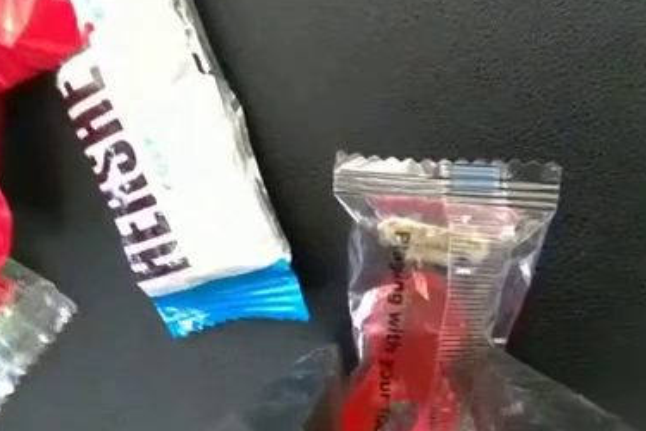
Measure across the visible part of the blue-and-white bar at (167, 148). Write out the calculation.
Physical size ≈ 2.5 cm
Opposite edges: (97, 177), (244, 117)
Size in pixels = √((244 - 97)² + (177 - 117)²) = 159 px
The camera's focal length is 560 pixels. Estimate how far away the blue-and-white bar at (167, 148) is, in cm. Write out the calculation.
Depth = focal length · physical size / size in pixels = 560 · 2.5 / 159 = 8.8 cm
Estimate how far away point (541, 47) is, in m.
0.077
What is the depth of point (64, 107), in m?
0.093
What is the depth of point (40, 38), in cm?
8.2
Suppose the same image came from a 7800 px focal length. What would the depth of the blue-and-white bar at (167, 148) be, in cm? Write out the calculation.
Depth = focal length · physical size / size in pixels = 7800 · 2.5 / 159 = 122.6 cm
